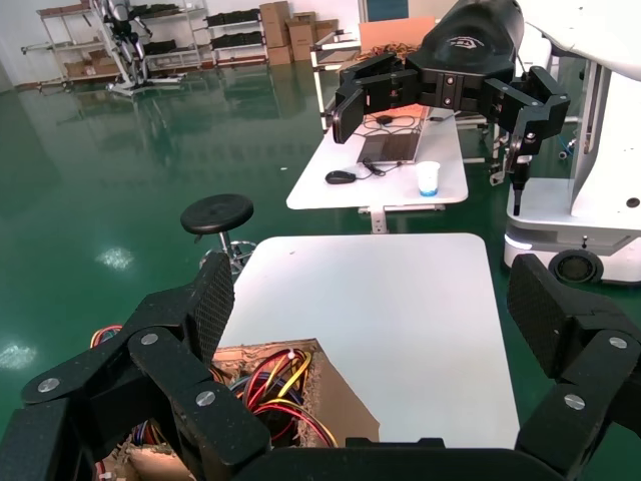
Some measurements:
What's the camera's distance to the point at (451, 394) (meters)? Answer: 0.710 m.
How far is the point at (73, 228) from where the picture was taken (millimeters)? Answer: I'd say 2984 mm.
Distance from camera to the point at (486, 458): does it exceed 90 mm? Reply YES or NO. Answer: NO
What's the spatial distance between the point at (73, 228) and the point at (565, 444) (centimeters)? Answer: They're about 336.1 cm apart.
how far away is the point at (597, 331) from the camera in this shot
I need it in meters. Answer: I'd say 0.108 m.
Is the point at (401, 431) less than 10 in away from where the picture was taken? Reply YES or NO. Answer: NO
